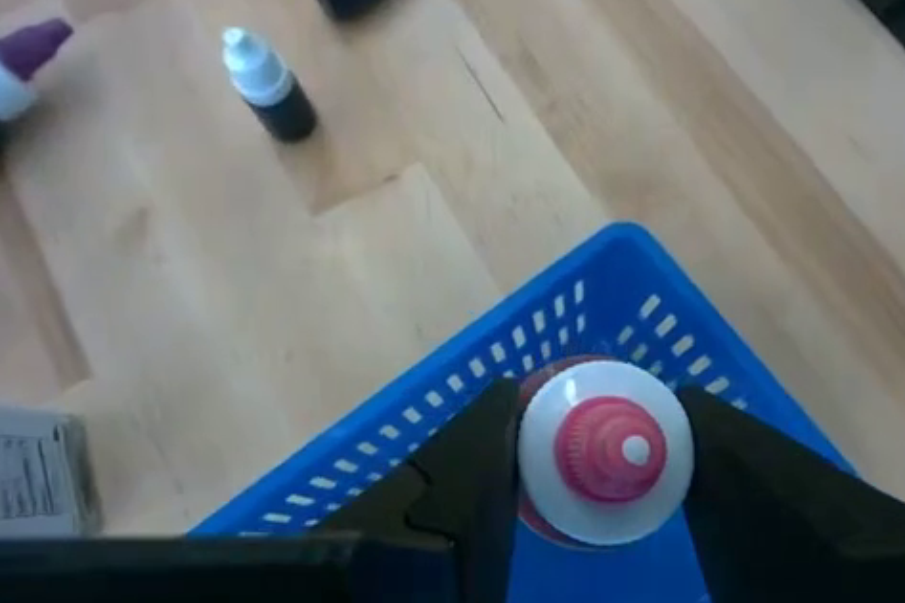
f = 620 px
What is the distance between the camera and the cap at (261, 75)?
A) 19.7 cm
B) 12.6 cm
A
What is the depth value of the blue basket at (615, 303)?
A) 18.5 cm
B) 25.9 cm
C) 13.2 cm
A
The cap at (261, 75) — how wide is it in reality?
1.5 cm
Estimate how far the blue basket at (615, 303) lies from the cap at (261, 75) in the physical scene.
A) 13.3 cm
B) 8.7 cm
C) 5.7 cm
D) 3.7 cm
A
